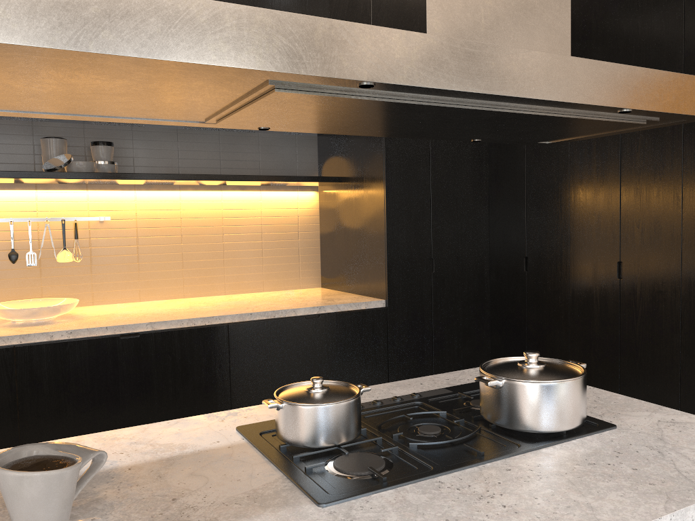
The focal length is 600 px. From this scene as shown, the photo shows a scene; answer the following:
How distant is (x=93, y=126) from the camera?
4043 mm

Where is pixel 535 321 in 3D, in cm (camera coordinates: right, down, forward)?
(126, 41, 405)

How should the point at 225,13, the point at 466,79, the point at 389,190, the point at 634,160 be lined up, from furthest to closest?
the point at 389,190 → the point at 634,160 → the point at 466,79 → the point at 225,13

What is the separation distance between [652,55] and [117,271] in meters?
3.55

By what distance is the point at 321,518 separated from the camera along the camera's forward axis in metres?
1.06

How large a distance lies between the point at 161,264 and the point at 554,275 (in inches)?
106

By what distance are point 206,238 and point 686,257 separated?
309 centimetres

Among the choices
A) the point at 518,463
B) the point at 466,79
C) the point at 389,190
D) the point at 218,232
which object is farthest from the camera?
the point at 218,232

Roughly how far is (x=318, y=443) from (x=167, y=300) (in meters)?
3.20

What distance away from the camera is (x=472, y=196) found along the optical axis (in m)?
4.31

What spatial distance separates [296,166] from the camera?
15.6 feet

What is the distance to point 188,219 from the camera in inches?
172

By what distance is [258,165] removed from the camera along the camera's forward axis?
181 inches

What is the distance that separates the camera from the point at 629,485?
1.17 m

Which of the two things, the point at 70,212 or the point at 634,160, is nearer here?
the point at 634,160

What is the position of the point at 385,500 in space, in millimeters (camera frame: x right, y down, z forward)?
(72, 450, 1129)

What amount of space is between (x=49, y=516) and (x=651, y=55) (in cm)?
342

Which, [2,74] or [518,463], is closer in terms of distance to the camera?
[2,74]

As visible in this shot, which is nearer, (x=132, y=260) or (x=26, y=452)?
(x=26, y=452)

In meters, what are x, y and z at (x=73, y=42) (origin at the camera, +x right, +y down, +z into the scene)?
(-0.35, -0.28, 0.77)

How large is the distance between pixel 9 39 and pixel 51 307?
298 cm

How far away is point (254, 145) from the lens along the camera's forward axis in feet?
15.0

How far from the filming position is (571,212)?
3739mm
